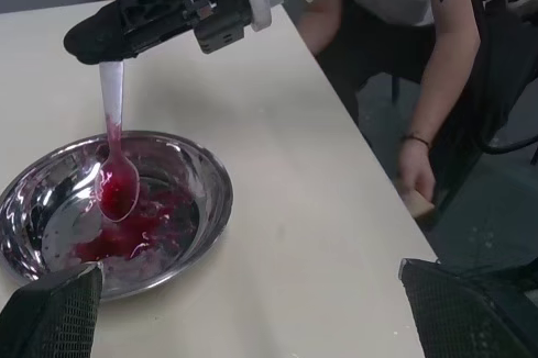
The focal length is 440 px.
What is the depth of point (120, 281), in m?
0.23
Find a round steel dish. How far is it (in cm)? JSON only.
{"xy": [45, 215], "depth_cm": 26.6}
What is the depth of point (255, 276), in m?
0.23
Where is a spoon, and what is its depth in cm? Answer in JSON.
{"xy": [119, 177], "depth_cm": 26.0}
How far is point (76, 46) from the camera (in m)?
0.25
